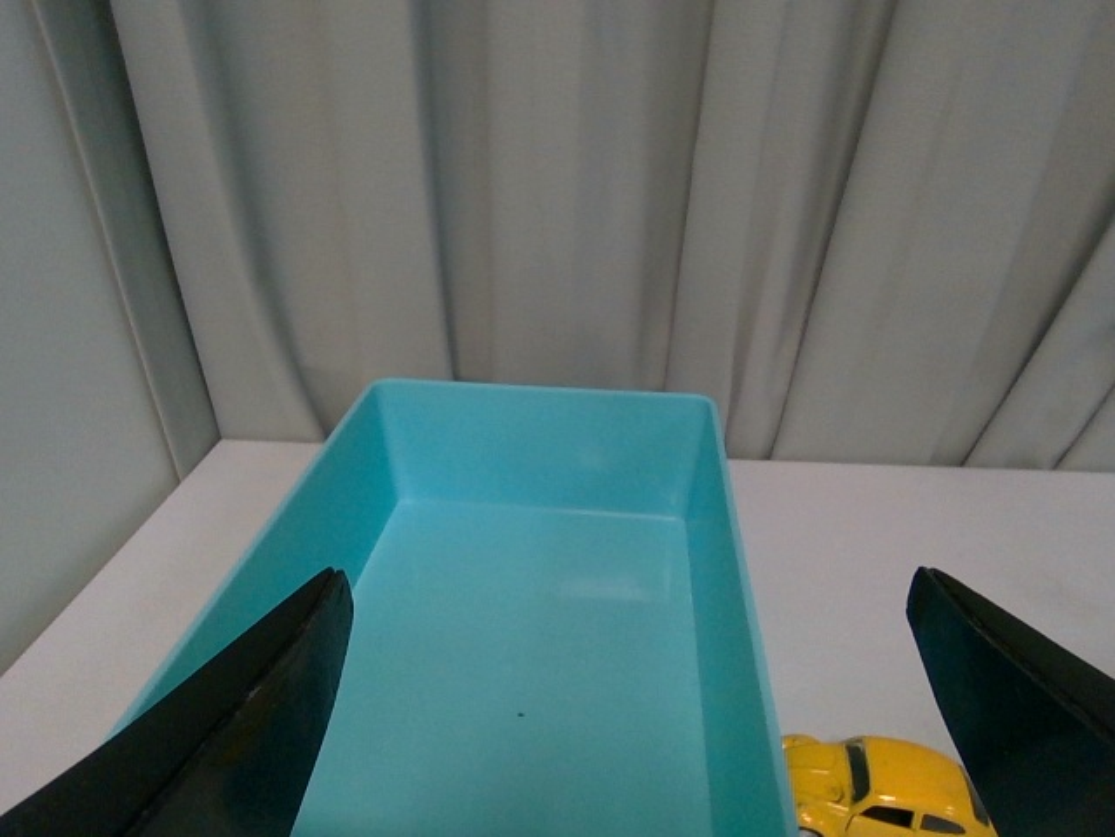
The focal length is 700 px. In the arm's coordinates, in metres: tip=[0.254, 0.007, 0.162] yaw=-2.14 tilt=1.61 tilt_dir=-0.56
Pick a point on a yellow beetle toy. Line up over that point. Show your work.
Yellow beetle toy: at (878, 789)
Where the gripper would land: below the image
Gap right in the image ≈ 0.135 m
Gap up in the image ≈ 0.111 m
Image right, in the arm's axes = (cos(yaw), sin(yaw)) = (cos(-2.14), sin(-2.14)) = (-0.539, -0.842)
Image up, in the arm's axes = (-sin(yaw), cos(yaw)) = (0.842, -0.539)
Move = gap right × image right + gap up × image up = 0.135 × (-0.539, -0.842) + 0.111 × (0.842, -0.539) = (0.021, -0.173) m
New position = tip + move = (0.254, 0.007) + (0.021, -0.173) = (0.275, -0.166) m
Length of the move = √(0.021² + (-0.173)²) = 0.174 m
Lined up before the move (within 0.02 m)? 0.174 ≥ 0.02, so no
